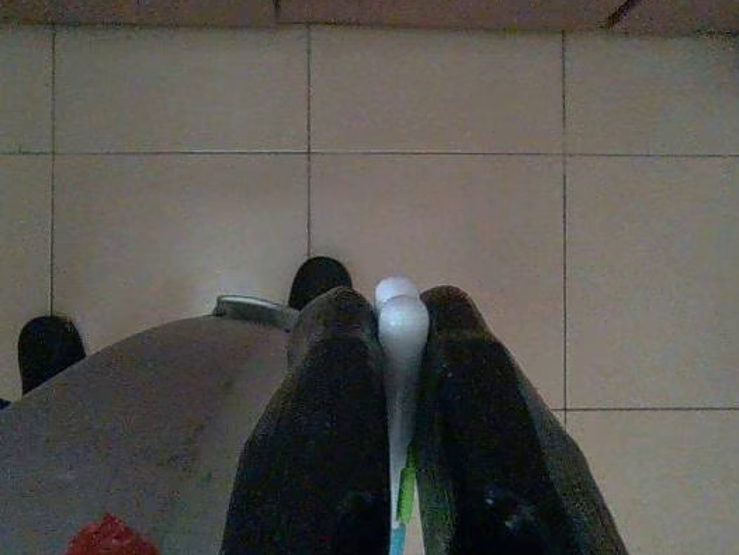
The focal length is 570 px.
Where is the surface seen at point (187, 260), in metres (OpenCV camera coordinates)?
(-0.209, -0.020, 0.638)

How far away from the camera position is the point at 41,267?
62.6 cm

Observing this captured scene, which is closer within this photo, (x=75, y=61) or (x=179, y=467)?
(x=179, y=467)

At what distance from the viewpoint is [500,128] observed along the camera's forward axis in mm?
666

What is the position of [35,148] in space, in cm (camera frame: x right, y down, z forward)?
(-38.1, -14.8, 62.2)

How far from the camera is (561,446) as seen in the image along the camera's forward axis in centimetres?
6.6

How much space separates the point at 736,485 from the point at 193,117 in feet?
2.554

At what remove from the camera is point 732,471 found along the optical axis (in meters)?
0.702

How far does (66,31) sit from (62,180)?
16.9 centimetres

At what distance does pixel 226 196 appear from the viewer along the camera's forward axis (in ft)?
2.102

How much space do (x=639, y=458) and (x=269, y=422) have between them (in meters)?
0.739

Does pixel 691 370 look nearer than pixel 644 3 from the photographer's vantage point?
No

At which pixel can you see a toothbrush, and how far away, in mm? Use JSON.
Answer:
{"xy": [401, 374], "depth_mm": 86}

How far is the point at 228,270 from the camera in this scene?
0.642m

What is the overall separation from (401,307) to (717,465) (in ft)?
2.540

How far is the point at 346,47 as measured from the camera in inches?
25.49

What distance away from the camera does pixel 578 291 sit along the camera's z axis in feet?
2.237

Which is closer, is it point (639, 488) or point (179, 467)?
point (179, 467)
